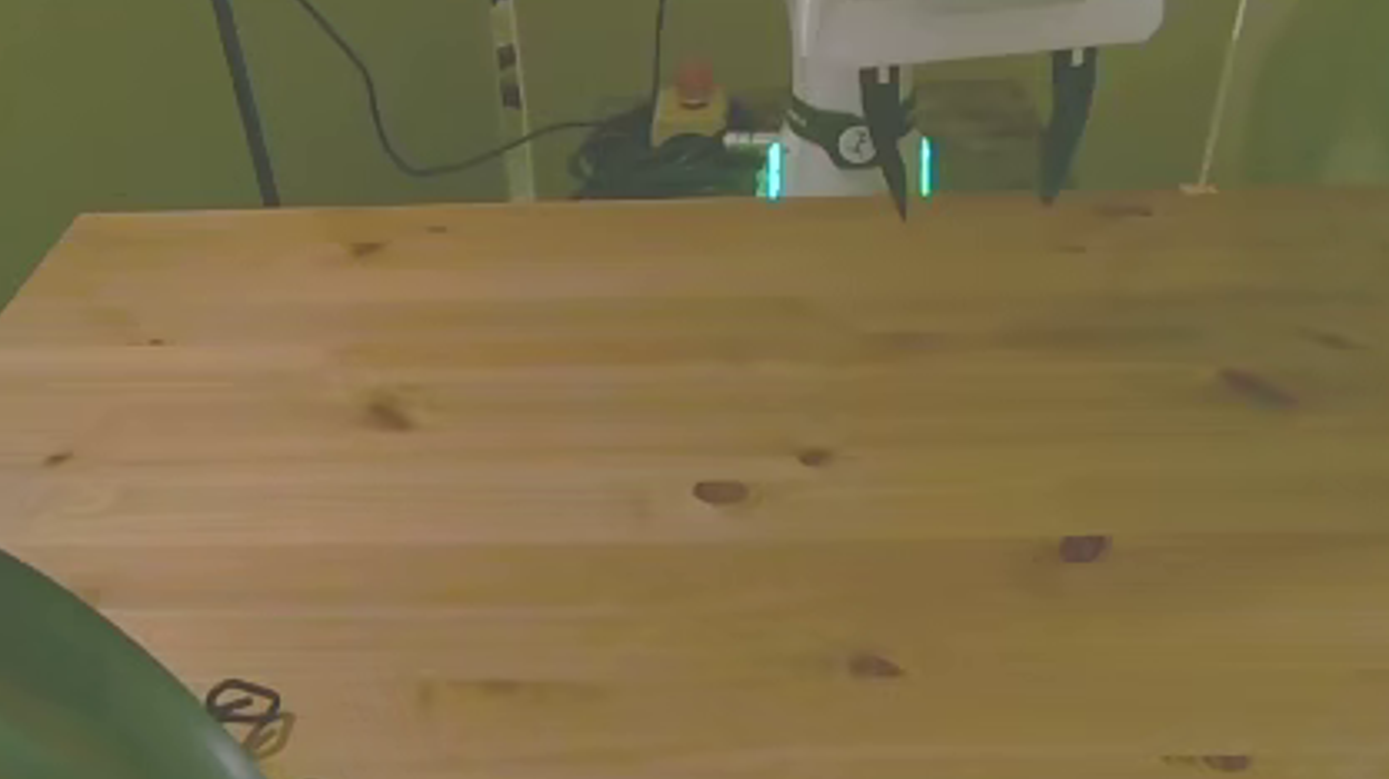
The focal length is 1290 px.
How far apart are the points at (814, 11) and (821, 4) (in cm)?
0.5
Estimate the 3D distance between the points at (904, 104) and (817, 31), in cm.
6.9
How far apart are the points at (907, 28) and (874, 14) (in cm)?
2.0
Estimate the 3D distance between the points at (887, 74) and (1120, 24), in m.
0.126
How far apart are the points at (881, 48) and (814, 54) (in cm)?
3.7
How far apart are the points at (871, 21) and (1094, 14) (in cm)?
12.0
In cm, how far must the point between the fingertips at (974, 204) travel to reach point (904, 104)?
8.3
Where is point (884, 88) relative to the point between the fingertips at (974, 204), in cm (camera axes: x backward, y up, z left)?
4.4, 6.2, 6.1
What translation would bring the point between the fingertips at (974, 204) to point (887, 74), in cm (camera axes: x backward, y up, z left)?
4.8, 6.9, 6.0
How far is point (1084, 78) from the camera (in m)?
0.723
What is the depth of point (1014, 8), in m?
0.698
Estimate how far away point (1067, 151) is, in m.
0.743
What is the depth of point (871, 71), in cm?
72.4
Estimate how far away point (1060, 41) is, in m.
0.707
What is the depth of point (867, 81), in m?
0.727
